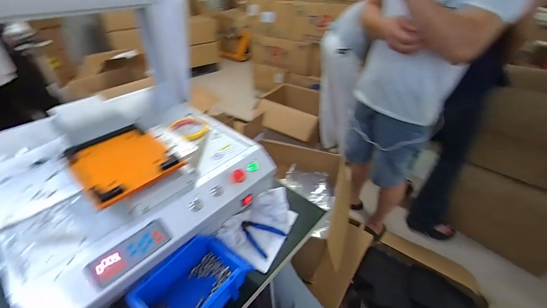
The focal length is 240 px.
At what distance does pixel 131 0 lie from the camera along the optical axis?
0.64 meters

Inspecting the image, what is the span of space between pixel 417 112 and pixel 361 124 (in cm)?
24.8

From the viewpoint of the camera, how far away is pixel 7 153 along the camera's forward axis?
0.56 meters

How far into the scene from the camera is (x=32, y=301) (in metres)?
0.32

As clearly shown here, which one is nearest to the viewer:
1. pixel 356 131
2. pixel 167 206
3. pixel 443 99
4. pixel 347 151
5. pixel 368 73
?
pixel 167 206

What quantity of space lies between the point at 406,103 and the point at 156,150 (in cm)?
90.5

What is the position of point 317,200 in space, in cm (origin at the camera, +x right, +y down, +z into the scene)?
(18.7, 19.7, 104.5)

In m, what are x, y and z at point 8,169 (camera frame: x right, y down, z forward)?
(-0.555, 0.033, 0.510)

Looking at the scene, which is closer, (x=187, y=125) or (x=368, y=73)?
(x=187, y=125)

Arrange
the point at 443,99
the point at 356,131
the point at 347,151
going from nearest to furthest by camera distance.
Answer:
the point at 443,99 < the point at 356,131 < the point at 347,151

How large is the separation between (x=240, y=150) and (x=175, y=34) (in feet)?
1.43

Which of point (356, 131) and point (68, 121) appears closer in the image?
point (68, 121)

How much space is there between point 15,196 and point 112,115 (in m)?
0.32

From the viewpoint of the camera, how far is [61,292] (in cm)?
33.8

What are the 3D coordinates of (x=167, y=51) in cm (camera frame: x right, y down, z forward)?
(-32.6, -31.4, 74.7)

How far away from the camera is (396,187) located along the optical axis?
4.338ft

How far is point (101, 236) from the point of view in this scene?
38.9 centimetres

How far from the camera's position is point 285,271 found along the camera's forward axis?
0.66 m

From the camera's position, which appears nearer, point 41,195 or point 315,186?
point 41,195

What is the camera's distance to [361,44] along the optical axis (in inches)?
54.11

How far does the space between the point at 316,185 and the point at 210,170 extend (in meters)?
0.70

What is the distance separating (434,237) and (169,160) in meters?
1.64

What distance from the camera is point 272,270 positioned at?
504 millimetres
